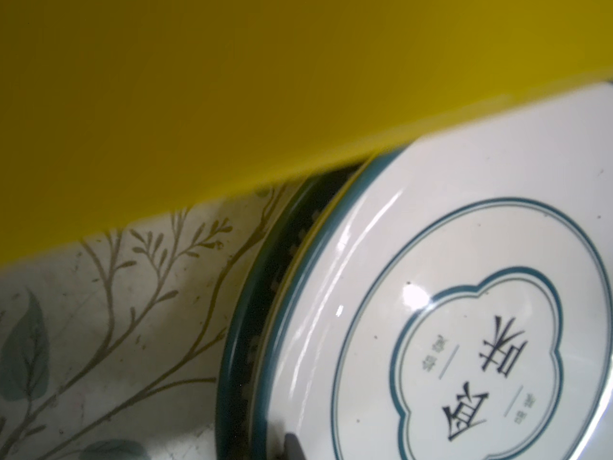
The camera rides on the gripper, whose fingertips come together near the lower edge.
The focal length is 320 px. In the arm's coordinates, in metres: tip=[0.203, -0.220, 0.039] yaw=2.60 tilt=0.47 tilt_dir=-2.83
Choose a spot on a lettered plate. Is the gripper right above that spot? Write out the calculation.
Lettered plate: at (488, 373)
Going straight down, the gripper lands at: (261, 455)
Gap right in the image ≈ 0.092 m
Gap up in the image ≈ 0.011 m
Image right, in the arm's axes = (cos(yaw), sin(yaw)) = (cos(2.60), sin(2.60)) = (-0.857, 0.516)
Image up, in the arm's axes = (-sin(yaw), cos(yaw)) = (-0.516, -0.857)
Move = gap right × image right + gap up × image up = 0.092 × (-0.857, 0.516) + 0.011 × (-0.516, -0.857) = (-0.085, 0.038) m
New position = tip + move = (0.203, -0.220) + (-0.085, 0.038) = (0.118, -0.182) m
Length of the move = √((-0.085)² + 0.038²) = 0.093 m
Lined up (within 0.02 m)? 0.093 ≥ 0.02, so no
